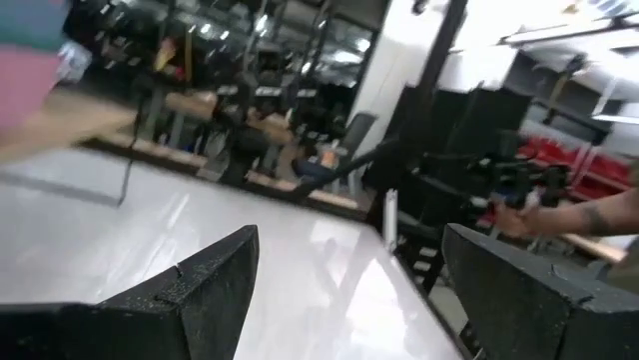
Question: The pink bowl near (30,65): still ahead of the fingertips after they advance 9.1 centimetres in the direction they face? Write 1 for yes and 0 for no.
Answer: 1

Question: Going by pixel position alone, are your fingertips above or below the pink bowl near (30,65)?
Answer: below

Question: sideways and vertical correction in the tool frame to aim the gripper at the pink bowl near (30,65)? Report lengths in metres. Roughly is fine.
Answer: 0.21 metres left and 0.06 metres up

